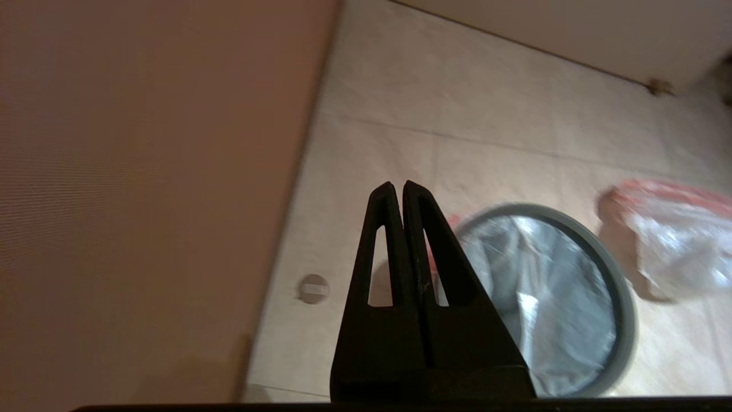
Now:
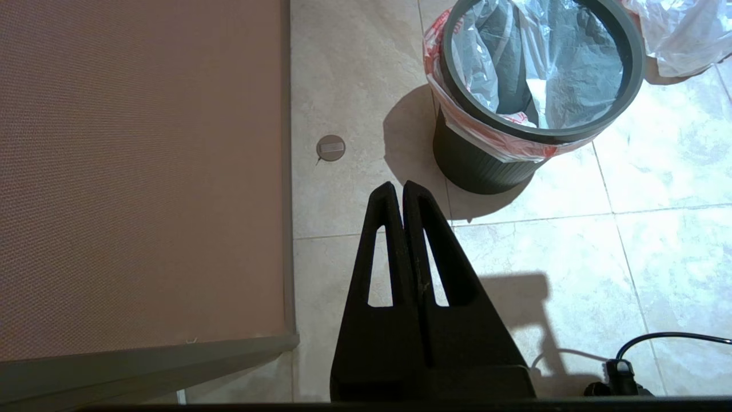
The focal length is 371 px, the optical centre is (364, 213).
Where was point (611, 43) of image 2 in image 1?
[607, 300]
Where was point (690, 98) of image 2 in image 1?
[677, 324]
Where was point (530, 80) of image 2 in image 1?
[523, 294]
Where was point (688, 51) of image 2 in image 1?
[680, 287]
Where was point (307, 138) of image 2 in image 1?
[293, 271]
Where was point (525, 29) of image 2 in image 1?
[526, 253]
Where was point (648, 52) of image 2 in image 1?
[643, 271]
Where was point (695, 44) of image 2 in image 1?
[688, 285]
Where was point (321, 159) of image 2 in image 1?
[301, 299]
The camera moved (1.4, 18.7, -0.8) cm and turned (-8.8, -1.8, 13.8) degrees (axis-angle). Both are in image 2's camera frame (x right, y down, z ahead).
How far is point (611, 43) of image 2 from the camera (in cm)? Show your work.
Same point in image 1: (607, 300)
Lens distortion: small
Corrected for the turn = (607, 300) rotated by (8.8, 1.8, -13.8) degrees = (628, 181)
Shift in y = 181 − 43 = 138 px
Pixels from centre = 181 − 213 = -32 px
Depth = (focal length × move down − pixels from centre × move ahead) ÷ shift = (371 × 18.7 − (-32) × (-0.8)) ÷ 138 = (6937.7 − 25.6) ÷ 138 = 6912.1 ÷ 138 = 50.1 cm
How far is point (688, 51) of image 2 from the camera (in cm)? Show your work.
Same point in image 1: (680, 287)
Lens distortion: small
Corrected for the turn = (680, 287) rotated by (8.8, 1.8, -13.8) degrees = (702, 151)
Shift in y = 151 − 51 = 100 px
Pixels from centre = 151 − 213 = -62 px
Depth = (focal length × move down − pixels from centre × move ahead) ÷ shift = (371 × 18.7 − (-62) × (-0.8)) ÷ 100 = (6937.7 − 49.6) ÷ 100 = 6888.1 ÷ 100 = 68.9 cm
